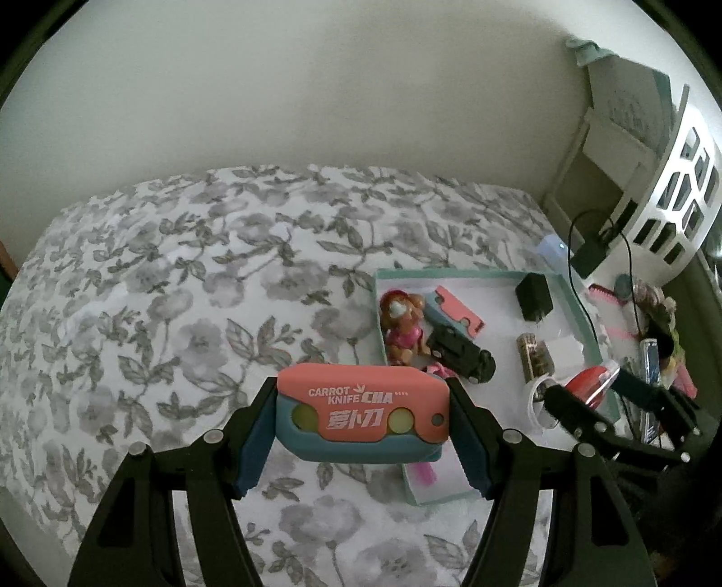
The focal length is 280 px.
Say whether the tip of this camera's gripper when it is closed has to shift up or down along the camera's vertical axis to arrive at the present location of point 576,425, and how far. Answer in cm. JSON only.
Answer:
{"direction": "down", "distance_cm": 2.3}

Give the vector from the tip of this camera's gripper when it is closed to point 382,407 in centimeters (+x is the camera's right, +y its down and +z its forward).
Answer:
(0.9, 0.1, -3.2)

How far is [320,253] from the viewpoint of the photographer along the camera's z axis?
333 mm

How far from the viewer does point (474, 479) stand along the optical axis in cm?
7.2

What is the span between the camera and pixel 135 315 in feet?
0.85

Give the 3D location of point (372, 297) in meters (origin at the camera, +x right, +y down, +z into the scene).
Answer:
(0.014, -0.014, 0.306)

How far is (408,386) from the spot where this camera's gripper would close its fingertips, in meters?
0.04

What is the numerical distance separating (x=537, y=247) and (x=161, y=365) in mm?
566

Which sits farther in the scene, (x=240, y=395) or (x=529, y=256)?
(x=529, y=256)

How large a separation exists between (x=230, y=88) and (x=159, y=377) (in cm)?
49.4

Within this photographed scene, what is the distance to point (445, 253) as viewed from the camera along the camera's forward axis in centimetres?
35.9

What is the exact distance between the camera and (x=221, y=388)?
0.763ft

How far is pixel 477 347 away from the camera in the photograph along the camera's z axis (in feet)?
0.83

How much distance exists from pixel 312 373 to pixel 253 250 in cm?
26.9

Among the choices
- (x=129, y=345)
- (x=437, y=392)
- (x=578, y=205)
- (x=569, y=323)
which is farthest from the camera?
(x=578, y=205)

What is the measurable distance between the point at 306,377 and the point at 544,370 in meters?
0.26

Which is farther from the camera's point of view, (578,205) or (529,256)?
(578,205)

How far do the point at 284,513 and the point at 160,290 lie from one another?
289 millimetres

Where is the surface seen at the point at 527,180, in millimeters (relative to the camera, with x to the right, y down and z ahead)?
(404, -312, 526)

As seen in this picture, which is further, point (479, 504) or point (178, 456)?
point (479, 504)

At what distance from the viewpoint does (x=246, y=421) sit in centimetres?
8.3

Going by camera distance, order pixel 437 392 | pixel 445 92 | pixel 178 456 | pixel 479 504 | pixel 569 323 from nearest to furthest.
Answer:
pixel 178 456, pixel 437 392, pixel 479 504, pixel 569 323, pixel 445 92

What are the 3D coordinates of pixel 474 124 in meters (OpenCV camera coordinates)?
(0.230, -0.374, 0.432)

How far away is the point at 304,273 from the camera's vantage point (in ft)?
1.04

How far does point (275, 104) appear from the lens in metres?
0.39

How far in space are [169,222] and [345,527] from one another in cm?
46.8

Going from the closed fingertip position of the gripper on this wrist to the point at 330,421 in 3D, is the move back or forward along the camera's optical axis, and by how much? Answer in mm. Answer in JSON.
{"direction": "back", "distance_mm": 32}
